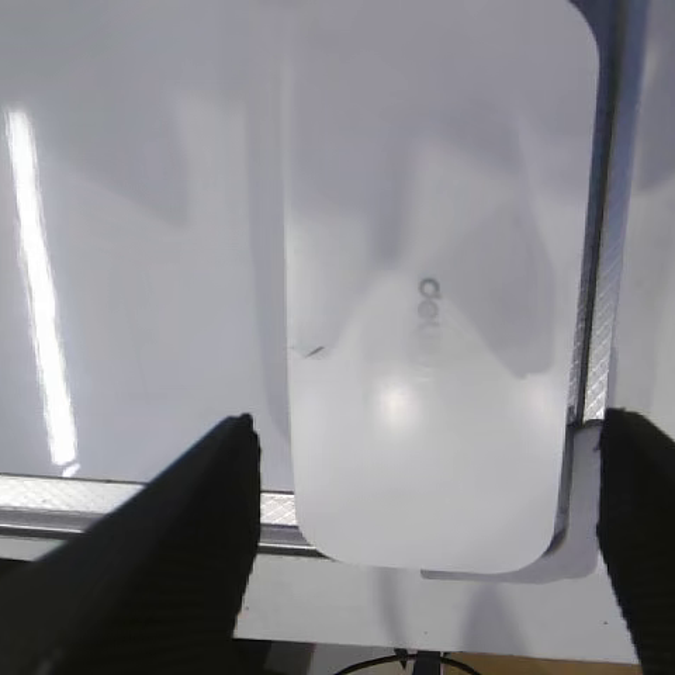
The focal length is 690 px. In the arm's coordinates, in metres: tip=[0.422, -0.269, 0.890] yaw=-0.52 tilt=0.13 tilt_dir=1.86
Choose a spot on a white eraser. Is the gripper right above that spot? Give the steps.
White eraser: at (432, 274)
Going straight down, the gripper lands at: (435, 385)
Gap right in the image ≈ -0.001 m
Gap up in the image ≈ 0.025 m
Image right, in the arm's axes = (cos(yaw), sin(yaw)) = (cos(-0.52), sin(-0.52)) = (0.868, -0.497)
Image up, in the arm's axes = (-sin(yaw), cos(yaw)) = (0.497, 0.868)
Move = gap right · image right + gap up · image up = -0.001 · (0.868, -0.497) + 0.025 · (0.497, 0.868) = (0.012, 0.022) m
New position = tip + move = (0.422, -0.269) + (0.012, 0.022) = (0.434, -0.247) m
Distance to move = √(0.012² + 0.022²) = 0.025 m
Lined up (within 0.02 m)? 0.025 ≥ 0.02, so no
